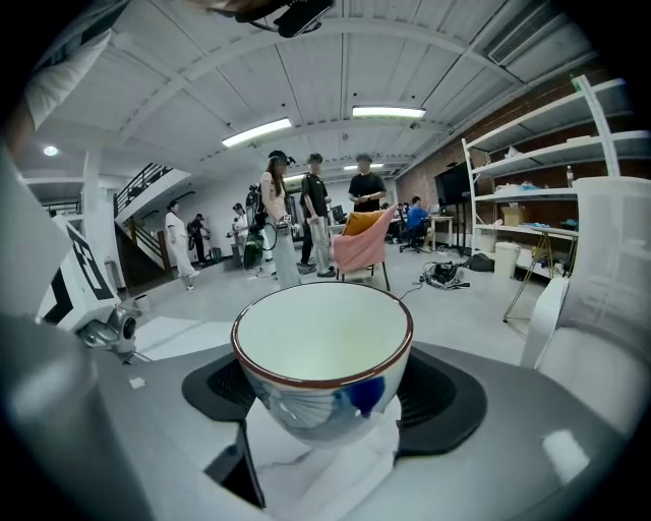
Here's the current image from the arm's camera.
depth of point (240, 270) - 358.5 centimeters
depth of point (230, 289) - 220.6 centimeters
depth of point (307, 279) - 226.8 centimeters
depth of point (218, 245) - 424.6 centimeters
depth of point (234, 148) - 247.5 centimeters
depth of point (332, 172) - 462.0 centimeters
